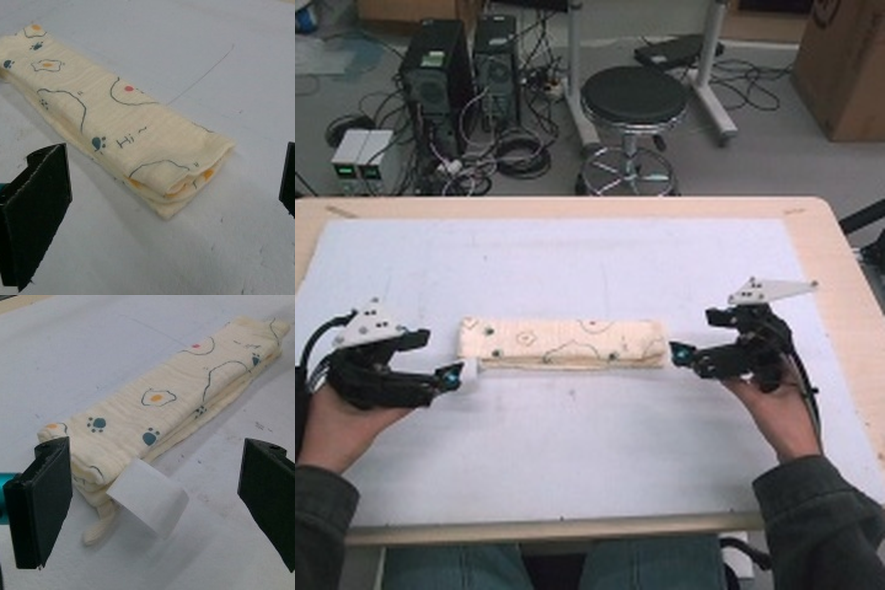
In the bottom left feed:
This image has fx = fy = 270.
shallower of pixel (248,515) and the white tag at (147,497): The white tag at (147,497)
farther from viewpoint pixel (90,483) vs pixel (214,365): Pixel (214,365)
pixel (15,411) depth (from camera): 0.235 m
